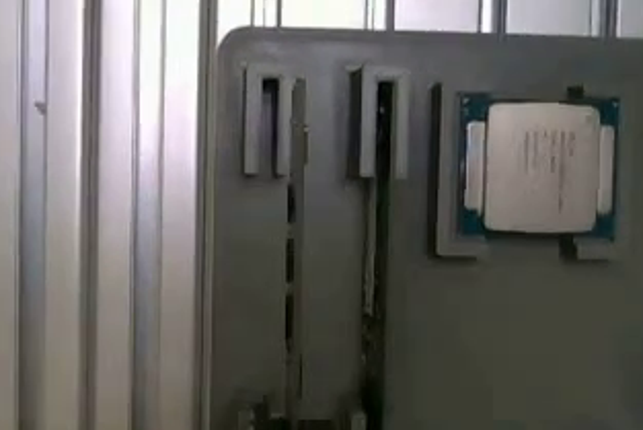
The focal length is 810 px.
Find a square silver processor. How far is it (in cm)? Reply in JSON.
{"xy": [539, 159], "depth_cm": 26.3}
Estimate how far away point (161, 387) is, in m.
0.28
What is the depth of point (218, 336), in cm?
27.8
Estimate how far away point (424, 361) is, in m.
0.28
